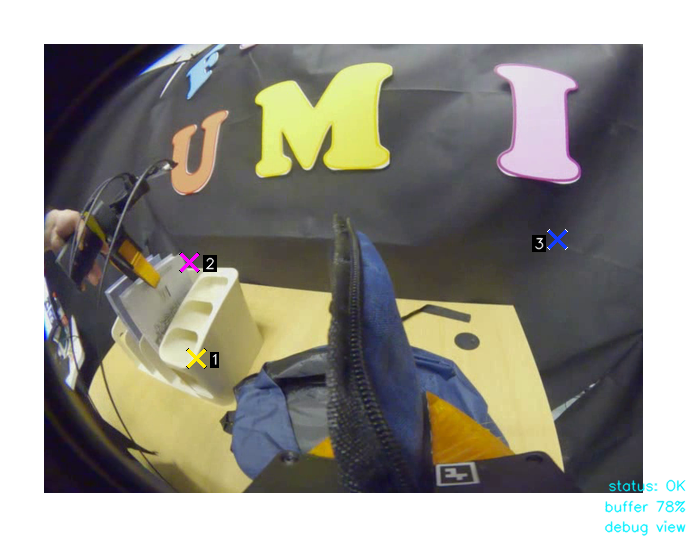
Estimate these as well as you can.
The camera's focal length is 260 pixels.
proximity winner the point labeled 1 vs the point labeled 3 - The point labeled 1.
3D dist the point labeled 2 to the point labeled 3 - 1.098 metres.
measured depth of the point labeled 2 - 0.827 metres.
